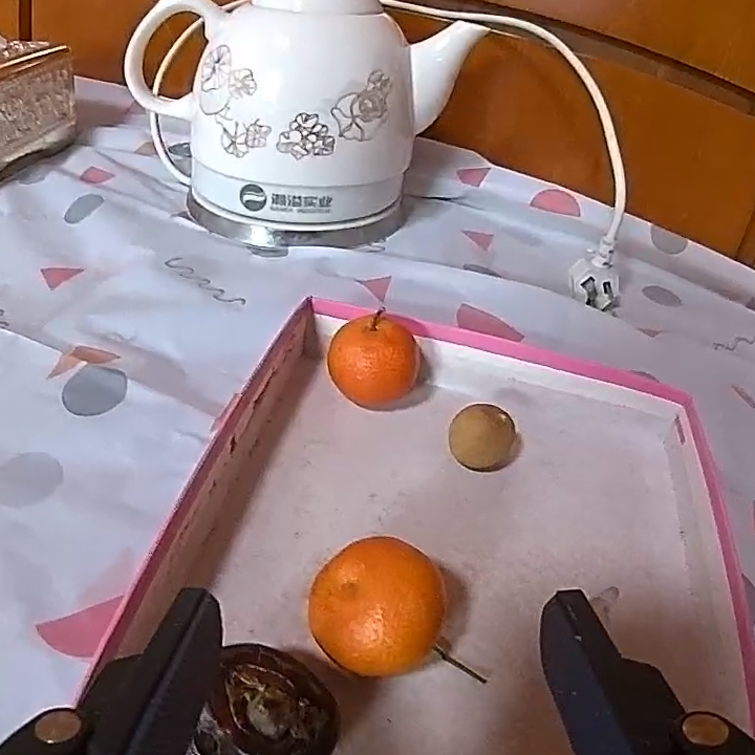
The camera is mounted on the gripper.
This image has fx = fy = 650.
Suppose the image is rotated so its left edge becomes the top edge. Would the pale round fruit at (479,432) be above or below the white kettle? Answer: below
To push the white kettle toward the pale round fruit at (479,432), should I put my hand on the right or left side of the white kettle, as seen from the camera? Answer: left
